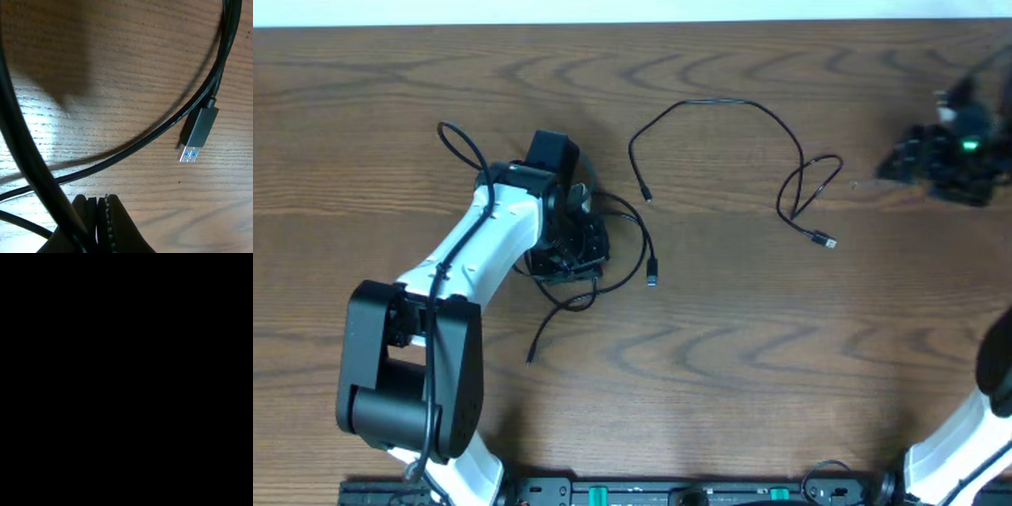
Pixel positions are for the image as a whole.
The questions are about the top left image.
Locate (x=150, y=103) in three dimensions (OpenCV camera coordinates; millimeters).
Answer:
(13, -13, 133)

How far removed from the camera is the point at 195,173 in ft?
0.613

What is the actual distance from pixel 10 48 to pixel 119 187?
11.2 cm

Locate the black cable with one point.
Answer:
(13,113)

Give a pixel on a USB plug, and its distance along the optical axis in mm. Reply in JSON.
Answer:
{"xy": [196, 133], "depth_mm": 153}

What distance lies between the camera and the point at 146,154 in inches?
6.04

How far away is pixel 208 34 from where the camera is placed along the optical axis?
0.408 feet

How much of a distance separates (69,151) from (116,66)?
5.4 centimetres

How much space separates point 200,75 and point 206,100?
1.7 cm

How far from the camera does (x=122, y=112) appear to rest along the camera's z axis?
12.8cm

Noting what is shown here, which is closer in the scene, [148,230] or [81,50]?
[81,50]

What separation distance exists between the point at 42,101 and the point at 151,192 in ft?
0.367

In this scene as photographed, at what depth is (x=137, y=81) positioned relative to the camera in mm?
121

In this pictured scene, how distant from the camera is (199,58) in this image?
0.130 meters

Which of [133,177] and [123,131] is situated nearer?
[123,131]

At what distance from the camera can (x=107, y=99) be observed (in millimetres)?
119

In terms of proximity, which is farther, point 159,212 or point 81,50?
point 159,212

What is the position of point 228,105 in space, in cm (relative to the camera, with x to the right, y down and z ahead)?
(6.6, -1.4, 15.9)

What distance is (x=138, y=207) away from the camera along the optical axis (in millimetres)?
182
